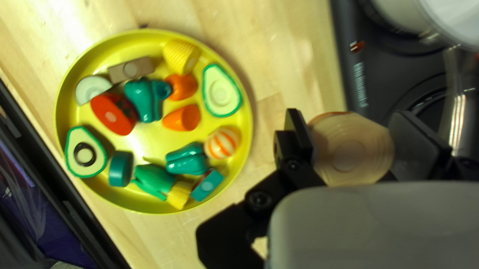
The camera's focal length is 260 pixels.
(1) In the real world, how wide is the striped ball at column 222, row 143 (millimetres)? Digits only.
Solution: 48
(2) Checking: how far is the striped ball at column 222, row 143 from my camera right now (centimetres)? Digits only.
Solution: 35.2
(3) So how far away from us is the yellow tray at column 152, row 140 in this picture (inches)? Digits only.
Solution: 14.6
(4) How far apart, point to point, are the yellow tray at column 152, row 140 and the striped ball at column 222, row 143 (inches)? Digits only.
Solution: 4.0
